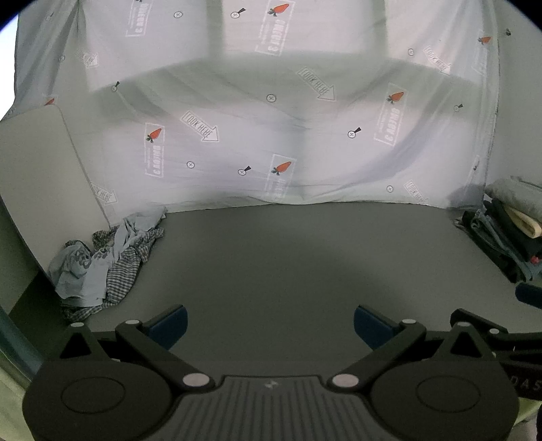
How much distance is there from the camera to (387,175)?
2.811ft

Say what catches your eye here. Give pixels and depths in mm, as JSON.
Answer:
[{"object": "bare grey table", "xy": [288, 258], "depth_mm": 682}]

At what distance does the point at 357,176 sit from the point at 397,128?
0.25 m

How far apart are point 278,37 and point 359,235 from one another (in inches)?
27.76

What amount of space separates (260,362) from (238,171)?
2.284 feet

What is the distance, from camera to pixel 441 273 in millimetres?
575

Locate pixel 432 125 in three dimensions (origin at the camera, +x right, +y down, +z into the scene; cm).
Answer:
(61.8, -41.9, 71.1)

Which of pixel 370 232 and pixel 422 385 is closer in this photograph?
pixel 422 385

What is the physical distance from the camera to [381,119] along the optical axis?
741mm

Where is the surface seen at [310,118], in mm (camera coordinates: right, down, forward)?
(151, -407, 777)

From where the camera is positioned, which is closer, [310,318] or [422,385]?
[422,385]

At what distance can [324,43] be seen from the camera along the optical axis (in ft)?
2.04

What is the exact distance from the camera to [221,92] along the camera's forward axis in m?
0.75

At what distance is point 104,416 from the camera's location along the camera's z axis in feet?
0.12

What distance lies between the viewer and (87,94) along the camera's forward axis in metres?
0.73

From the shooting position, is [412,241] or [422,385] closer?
[422,385]

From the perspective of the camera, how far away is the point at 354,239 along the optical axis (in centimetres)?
73.3

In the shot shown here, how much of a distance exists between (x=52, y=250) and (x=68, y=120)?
612 millimetres
